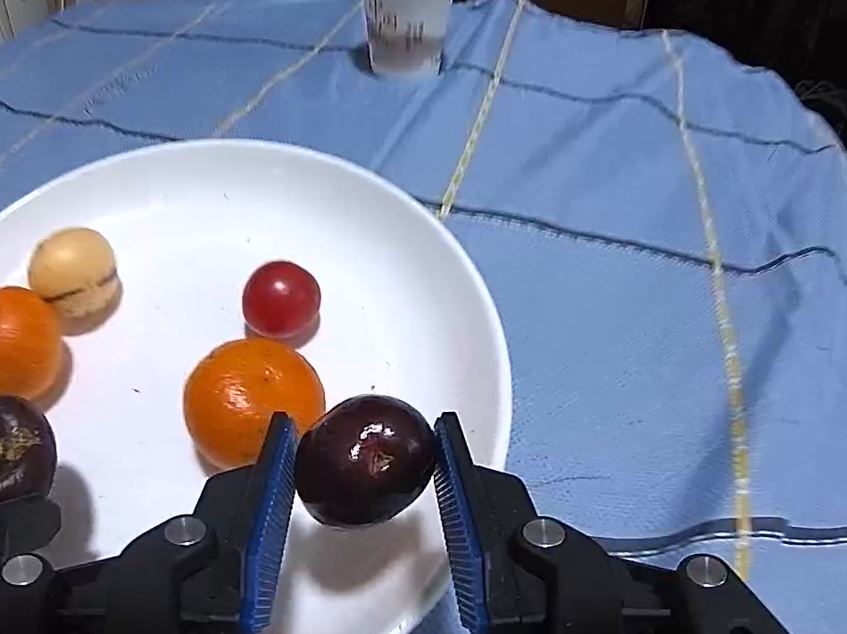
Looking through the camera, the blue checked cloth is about 27.6 cm away.
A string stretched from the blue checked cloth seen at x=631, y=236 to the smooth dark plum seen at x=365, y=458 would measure 23.2 cm.
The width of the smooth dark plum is 3.2 cm.
